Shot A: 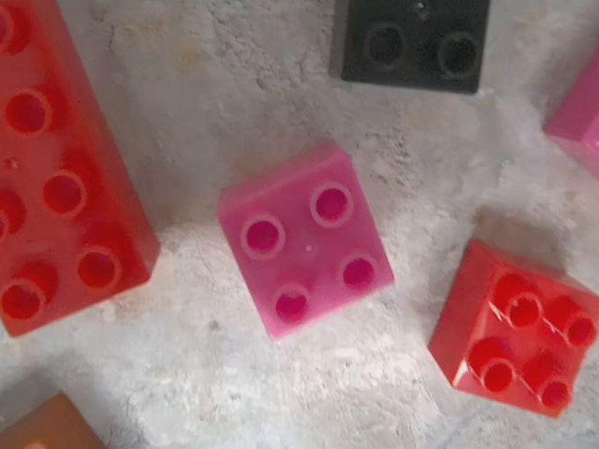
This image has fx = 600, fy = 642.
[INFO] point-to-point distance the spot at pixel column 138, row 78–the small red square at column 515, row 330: 0.10 metres
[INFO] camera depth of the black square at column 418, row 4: 0.12 metres
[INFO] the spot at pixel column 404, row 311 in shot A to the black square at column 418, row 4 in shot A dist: 0.07 metres
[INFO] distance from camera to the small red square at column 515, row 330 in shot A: 0.14 metres
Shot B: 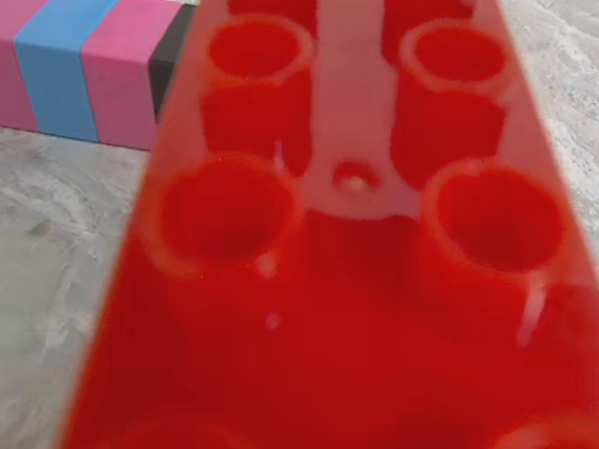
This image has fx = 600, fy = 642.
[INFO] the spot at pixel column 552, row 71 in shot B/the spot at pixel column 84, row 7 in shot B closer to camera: the spot at pixel column 84, row 7 in shot B
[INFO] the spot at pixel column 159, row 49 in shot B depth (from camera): 0.16 metres
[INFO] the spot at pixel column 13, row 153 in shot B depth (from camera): 0.16 metres
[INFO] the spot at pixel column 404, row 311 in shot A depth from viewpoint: 0.16 metres
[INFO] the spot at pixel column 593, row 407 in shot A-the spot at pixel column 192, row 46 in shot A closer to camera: the spot at pixel column 192, row 46 in shot A
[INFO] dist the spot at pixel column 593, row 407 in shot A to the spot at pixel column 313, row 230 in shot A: 0.10 metres
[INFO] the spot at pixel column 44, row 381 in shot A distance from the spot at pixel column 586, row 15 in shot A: 0.16 metres
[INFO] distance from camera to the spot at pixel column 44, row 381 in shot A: 0.15 metres
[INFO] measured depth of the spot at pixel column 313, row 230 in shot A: 0.13 metres
